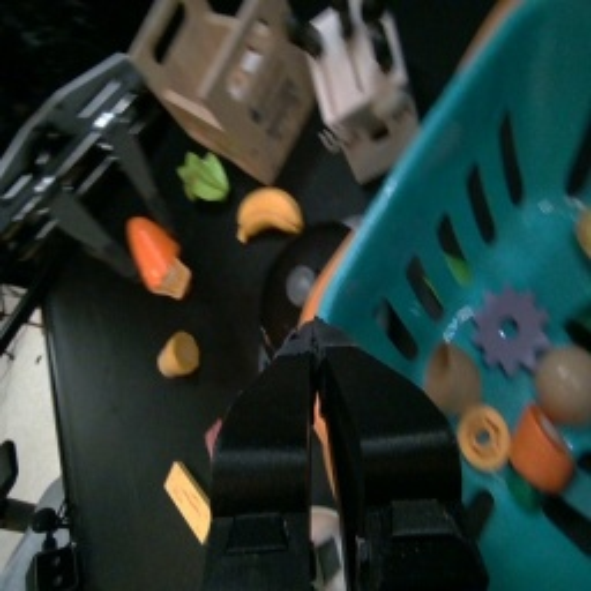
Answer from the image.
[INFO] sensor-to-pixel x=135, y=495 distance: 431 millimetres.
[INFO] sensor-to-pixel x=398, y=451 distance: 73 millimetres.
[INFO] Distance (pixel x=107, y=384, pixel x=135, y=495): 142 millimetres.
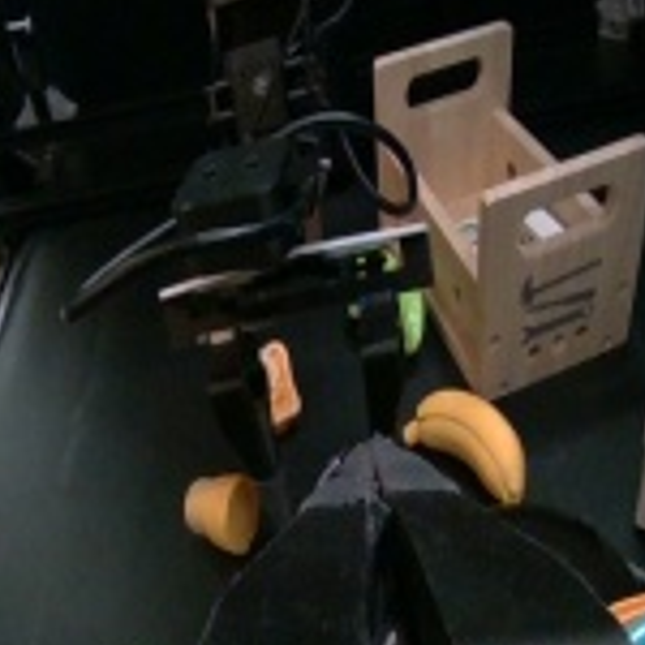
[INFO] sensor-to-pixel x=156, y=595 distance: 422 millimetres.
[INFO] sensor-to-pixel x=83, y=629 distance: 413 millimetres.
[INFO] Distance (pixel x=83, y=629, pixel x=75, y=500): 89 millimetres.
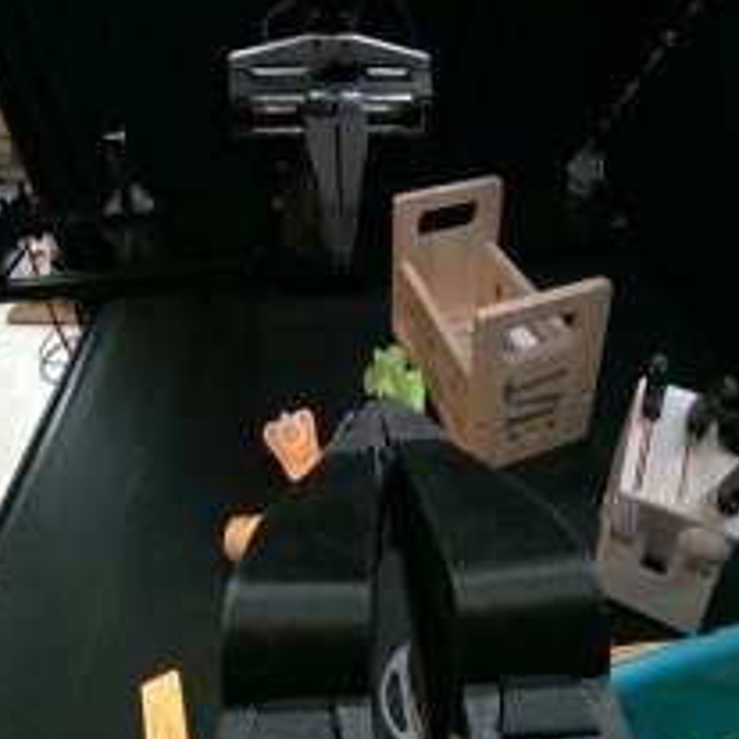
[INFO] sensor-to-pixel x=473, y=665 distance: 73 millimetres.
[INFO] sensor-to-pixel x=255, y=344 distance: 664 millimetres.
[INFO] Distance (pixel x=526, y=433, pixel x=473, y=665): 444 millimetres.
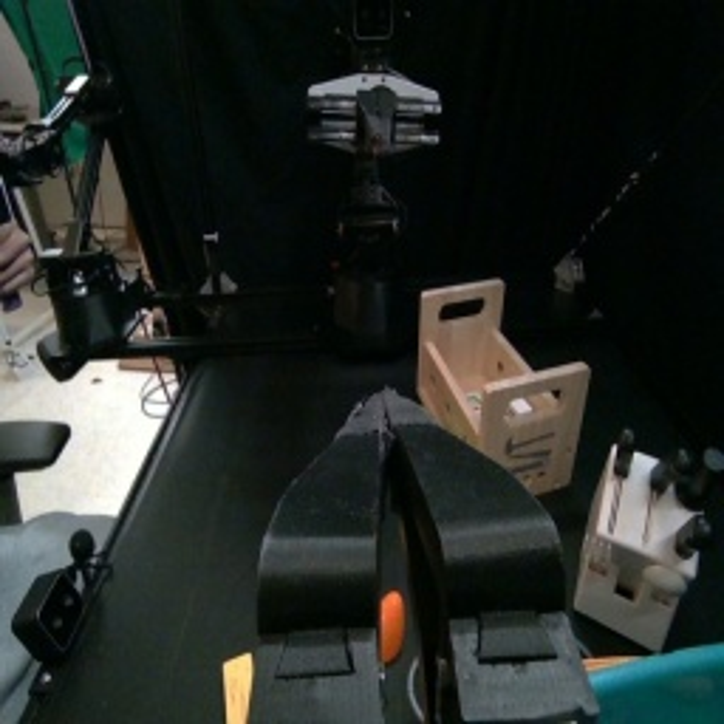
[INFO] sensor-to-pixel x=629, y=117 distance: 766 millimetres.
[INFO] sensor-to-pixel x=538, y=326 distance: 802 millimetres.
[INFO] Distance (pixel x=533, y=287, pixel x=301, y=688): 959 millimetres.
